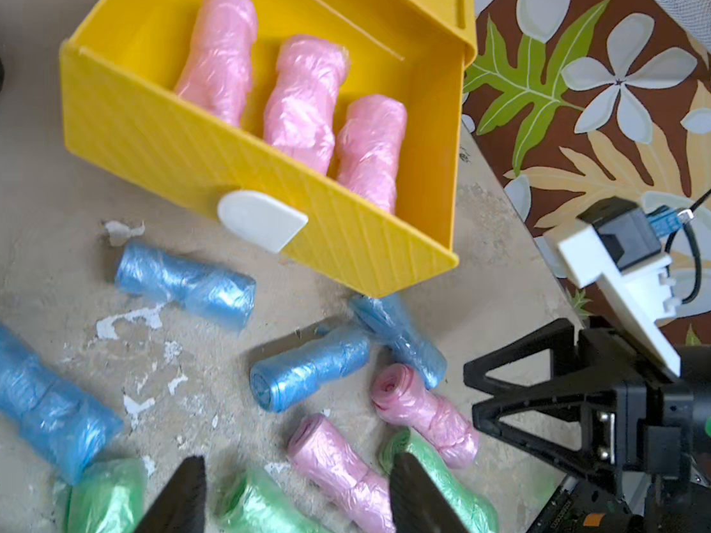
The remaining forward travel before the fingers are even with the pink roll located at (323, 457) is 6.0 in.
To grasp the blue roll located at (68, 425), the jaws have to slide left.
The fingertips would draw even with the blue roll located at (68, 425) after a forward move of 4.4 in.
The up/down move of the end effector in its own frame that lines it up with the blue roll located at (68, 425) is 4.5 in down.
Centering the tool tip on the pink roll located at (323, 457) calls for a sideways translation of 0.6 in to the right.
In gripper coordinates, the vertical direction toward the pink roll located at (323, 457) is down.
